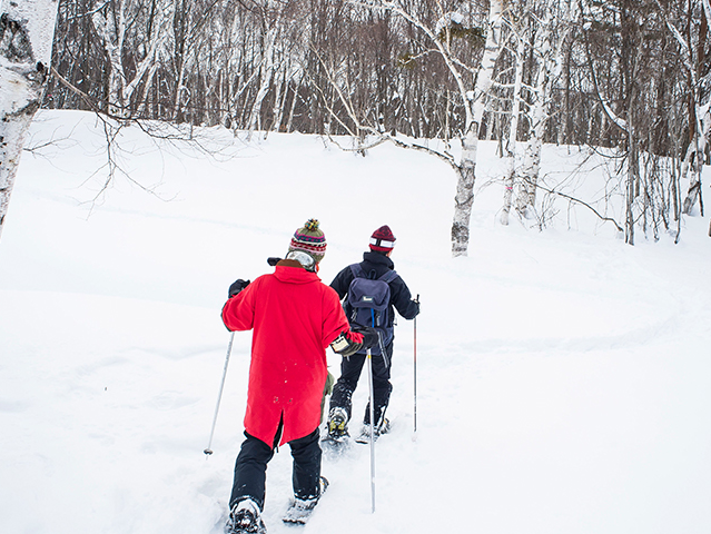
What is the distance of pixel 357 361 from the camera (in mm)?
3524

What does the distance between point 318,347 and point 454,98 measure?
1803cm

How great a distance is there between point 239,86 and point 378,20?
7368mm

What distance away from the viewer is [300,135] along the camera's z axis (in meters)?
19.8

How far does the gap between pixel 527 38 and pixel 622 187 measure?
16.6ft

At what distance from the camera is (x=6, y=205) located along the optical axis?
2266 millimetres

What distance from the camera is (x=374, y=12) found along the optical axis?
752 inches

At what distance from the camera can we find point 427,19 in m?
16.0

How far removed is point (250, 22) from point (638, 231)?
16.2 meters

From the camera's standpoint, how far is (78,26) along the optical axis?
74.6 ft

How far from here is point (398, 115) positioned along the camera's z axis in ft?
75.9

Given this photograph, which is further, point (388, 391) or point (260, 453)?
point (388, 391)

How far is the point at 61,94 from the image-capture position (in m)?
24.9

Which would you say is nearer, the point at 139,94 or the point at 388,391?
the point at 388,391

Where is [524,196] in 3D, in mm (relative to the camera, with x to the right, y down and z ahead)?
(4164, -1725, 11617)

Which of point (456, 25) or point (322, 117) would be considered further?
point (322, 117)

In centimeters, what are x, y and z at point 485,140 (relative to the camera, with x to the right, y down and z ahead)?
(598, -576, 2176)

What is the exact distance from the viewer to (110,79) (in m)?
17.4

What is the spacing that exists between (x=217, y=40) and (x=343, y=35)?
7353 mm

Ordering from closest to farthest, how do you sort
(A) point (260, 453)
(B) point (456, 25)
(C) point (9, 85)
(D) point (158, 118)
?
(C) point (9, 85) → (A) point (260, 453) → (D) point (158, 118) → (B) point (456, 25)

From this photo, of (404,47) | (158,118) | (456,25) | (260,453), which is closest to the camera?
(260,453)

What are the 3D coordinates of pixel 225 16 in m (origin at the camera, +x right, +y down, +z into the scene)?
(-5.04, -9.77, 19.03)

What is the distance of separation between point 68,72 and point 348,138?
15.0 metres
